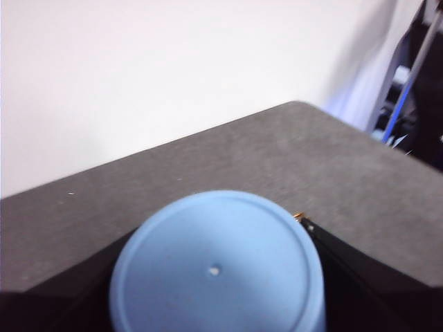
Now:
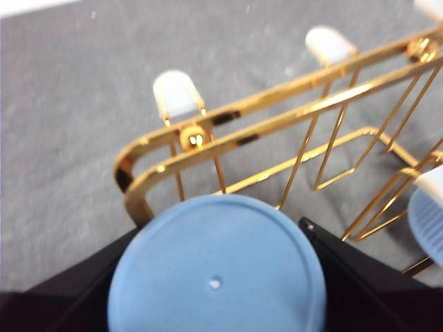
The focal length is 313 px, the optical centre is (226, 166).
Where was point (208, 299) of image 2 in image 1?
moved
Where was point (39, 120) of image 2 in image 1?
hidden
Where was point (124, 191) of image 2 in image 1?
moved
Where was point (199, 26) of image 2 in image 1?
[148, 195]
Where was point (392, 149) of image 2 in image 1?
hidden
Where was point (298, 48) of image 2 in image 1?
hidden
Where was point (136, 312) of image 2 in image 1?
moved
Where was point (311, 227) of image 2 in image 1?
on the gripper
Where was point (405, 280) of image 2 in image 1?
on the gripper
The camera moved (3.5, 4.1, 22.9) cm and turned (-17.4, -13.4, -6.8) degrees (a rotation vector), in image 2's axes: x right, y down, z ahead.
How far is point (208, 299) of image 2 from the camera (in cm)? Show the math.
Match in image 1: it moved, so can't triangulate
Depth by eye ≈ 8.4 cm
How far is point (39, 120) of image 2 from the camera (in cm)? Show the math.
Match in image 1: hidden, so can't triangulate
Depth by eye ≈ 34.3 cm
